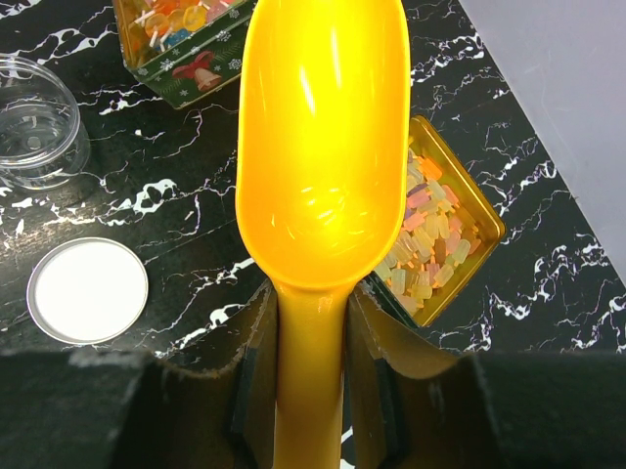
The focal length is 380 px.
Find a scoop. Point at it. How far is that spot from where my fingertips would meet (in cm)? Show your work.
Where the fingertips would meet: at (312, 288), depth ≈ 14.9 cm
Scoop: at (320, 197), depth ≈ 12.9 cm
Forward = object depth - fingertip depth = 12.9 - 14.9 = -2.0 cm
Right of the fingertips ≈ 0.3 cm
Down from the fingertips ≈ -3.3 cm
Distance = √(forward² + right² + down²) = √((-2.0)² + 0.3² + (-3.3)²) = 3.9 cm
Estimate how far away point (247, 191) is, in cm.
12.8
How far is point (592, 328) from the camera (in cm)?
51.9
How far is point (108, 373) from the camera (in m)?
0.037
